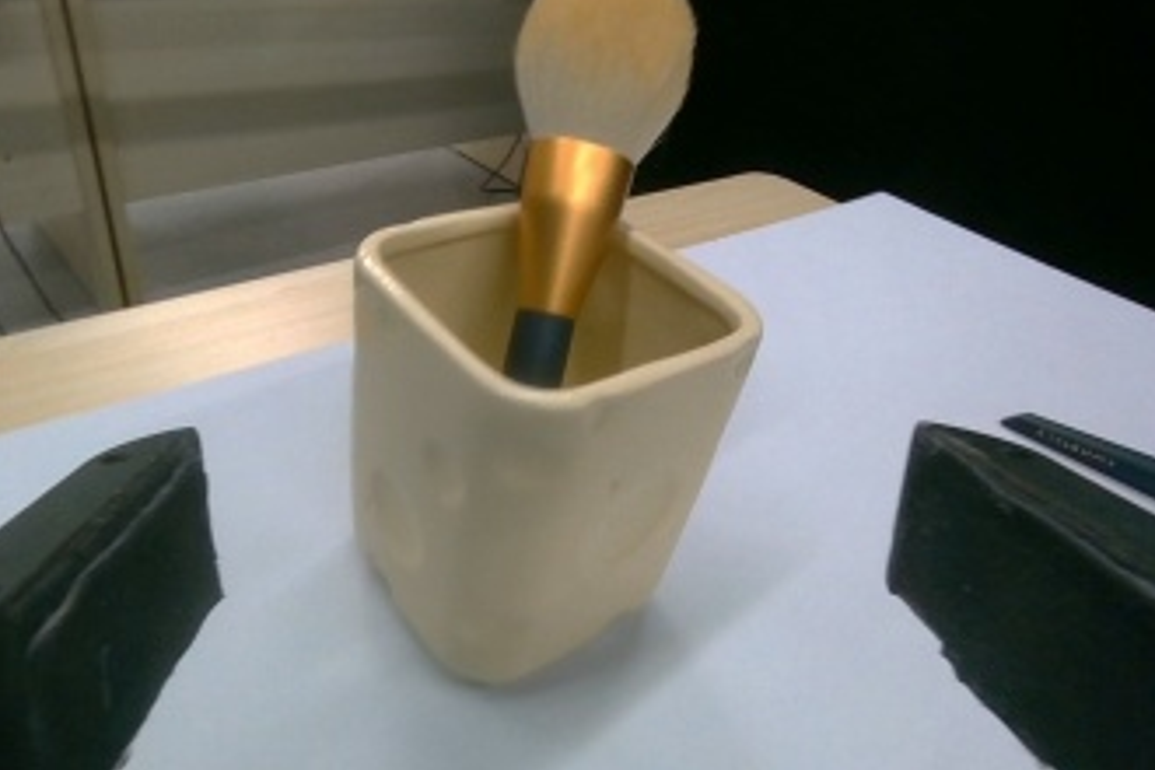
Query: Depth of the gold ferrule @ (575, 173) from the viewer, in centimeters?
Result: 19.7 cm
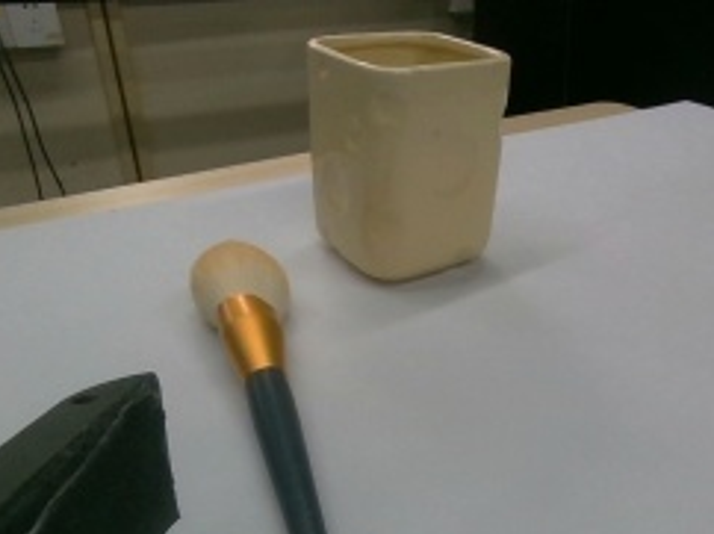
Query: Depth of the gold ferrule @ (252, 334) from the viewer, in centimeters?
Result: 25.8 cm
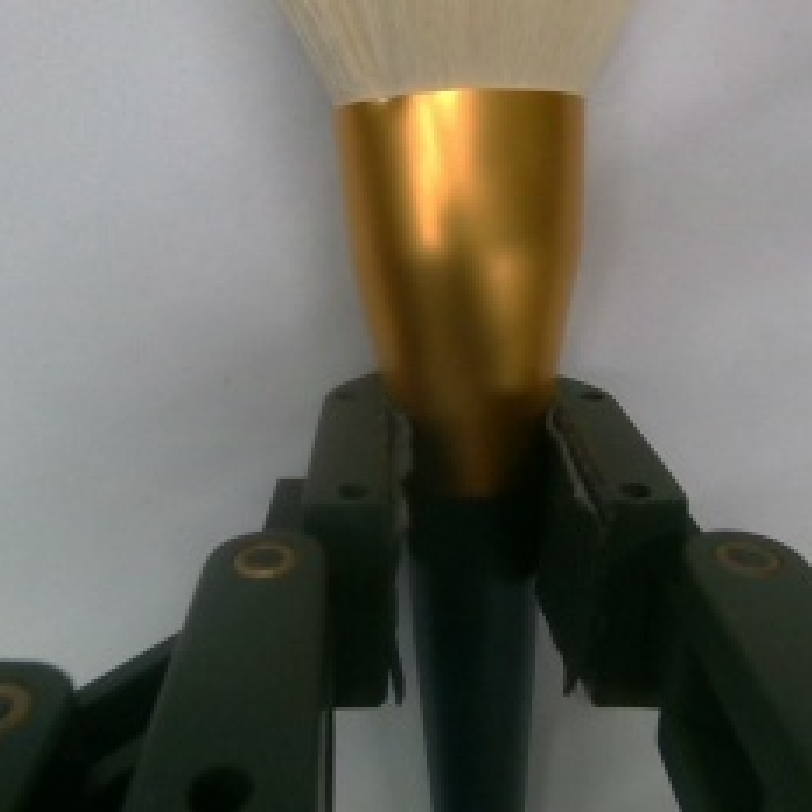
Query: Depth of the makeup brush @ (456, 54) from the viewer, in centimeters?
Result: 6.9 cm
